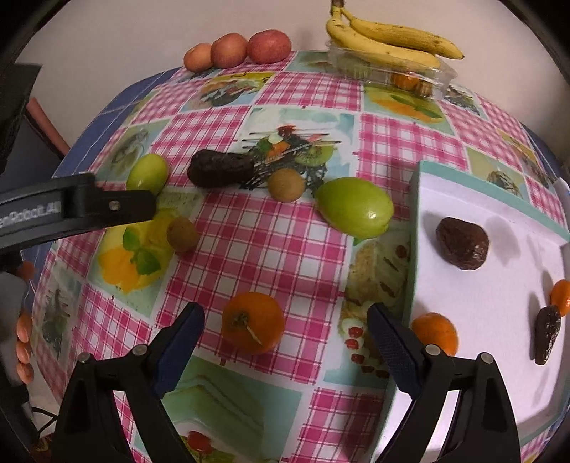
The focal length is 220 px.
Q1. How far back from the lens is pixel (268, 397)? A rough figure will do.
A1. Around 11 centimeters.

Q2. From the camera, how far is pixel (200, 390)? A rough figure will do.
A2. Around 12 centimeters.

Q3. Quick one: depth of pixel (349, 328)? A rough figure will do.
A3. Around 13 centimeters.

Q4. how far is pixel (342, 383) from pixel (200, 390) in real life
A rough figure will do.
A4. Around 9 centimeters.

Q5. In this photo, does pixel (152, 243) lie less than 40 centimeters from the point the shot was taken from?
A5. Yep.

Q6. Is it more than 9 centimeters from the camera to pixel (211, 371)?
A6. Yep.

